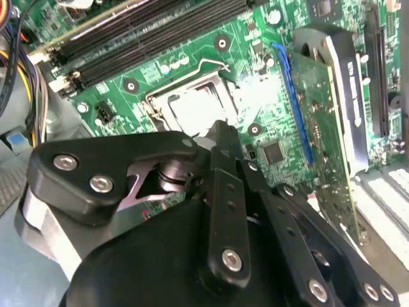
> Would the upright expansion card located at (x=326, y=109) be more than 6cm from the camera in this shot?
yes
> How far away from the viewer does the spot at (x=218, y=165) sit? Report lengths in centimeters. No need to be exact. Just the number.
11
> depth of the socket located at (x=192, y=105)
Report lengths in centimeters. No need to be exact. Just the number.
20
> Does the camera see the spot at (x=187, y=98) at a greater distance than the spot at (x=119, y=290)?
yes
